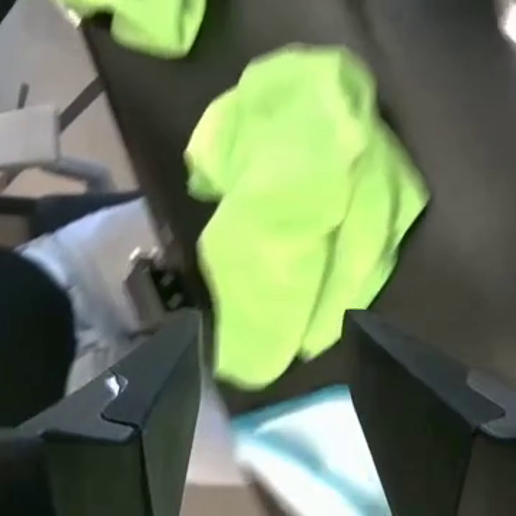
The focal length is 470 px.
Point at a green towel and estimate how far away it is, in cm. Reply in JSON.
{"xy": [297, 156], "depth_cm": 25.6}
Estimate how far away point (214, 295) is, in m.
0.38
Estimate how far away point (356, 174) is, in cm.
26.2
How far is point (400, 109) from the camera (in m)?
0.30
